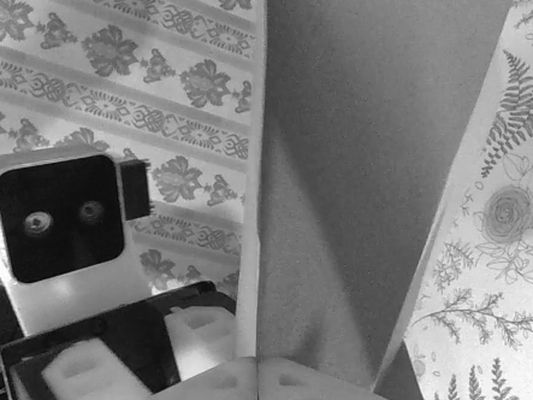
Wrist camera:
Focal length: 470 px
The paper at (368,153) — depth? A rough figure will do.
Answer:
92 mm.
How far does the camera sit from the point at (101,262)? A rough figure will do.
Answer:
178 mm.
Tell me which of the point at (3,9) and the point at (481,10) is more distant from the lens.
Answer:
The point at (3,9).
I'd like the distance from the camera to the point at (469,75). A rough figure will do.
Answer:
85 mm.
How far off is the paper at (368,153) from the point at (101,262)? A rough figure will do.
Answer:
125 mm.
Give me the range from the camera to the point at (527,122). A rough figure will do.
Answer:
319 mm.
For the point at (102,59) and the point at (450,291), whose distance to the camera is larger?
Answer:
The point at (102,59).
